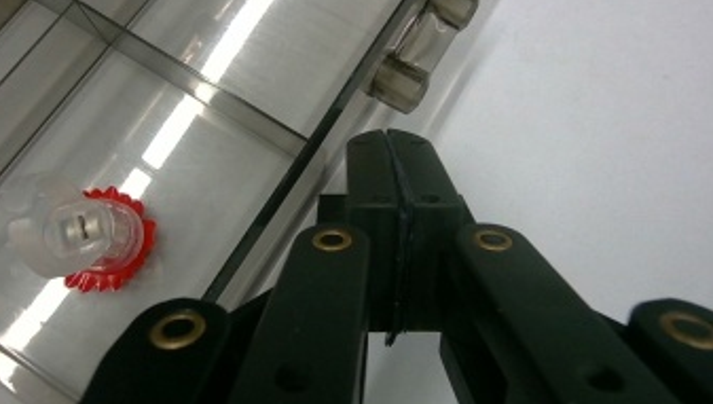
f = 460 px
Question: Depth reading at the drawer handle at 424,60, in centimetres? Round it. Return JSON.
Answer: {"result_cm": 11}

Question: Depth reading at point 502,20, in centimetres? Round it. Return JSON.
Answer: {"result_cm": 13}

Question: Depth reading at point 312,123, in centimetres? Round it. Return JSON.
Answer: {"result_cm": 12}

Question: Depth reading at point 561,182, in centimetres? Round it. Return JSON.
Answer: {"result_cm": 12}

